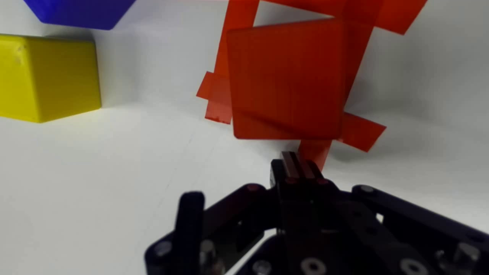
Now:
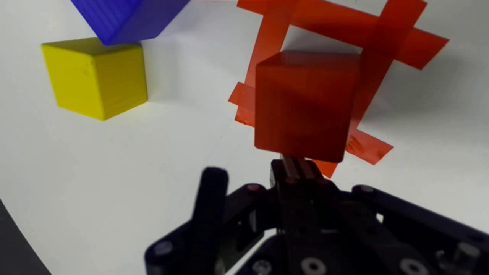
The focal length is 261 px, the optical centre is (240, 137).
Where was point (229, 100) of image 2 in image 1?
[197, 94]
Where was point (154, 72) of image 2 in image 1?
[109, 72]
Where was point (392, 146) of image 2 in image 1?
[384, 127]
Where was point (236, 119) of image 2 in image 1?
[207, 117]
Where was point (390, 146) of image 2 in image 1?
[382, 126]
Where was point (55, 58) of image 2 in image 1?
out of view
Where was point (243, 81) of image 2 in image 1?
[212, 70]
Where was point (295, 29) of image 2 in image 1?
[266, 4]
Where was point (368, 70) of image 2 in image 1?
[349, 42]
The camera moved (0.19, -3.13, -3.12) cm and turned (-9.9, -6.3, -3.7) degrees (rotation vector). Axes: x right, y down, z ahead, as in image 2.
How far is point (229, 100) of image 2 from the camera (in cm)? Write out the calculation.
In image 1: (197, 94)
Lens distortion: small
Without the rotation = (197, 94) rotated by (9.9, 6.3, 3.7) degrees = (229, 45)
Shift in y = 45 - 100 = -55 px
Pixels from centre = 45 - 137 = -92 px
Depth = (focal length · move down - pixels from centre · move ahead) / shift = (261 · (-3.13) - (-92) · (-3.12)) / (-55) = (-816.93 - 287.04) / (-55) = -1103.97 / (-55) = 20.1 cm
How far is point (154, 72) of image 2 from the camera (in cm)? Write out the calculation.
In image 1: (109, 72)
Lens distortion: small
Without the rotation = (109, 72) rotated by (9.9, 6.3, 3.7) degrees = (142, 18)
Shift in y = 18 - 72 = -54 px
Pixels from centre = 18 - 137 = -119 px
Depth = (focal length · move down - pixels from centre · move ahead) / shift = (261 · (-3.13) - (-119) · (-3.12)) / (-54) = (-816.93 - 371.28) / (-54) = -1188.21 / (-54) = 22.0 cm
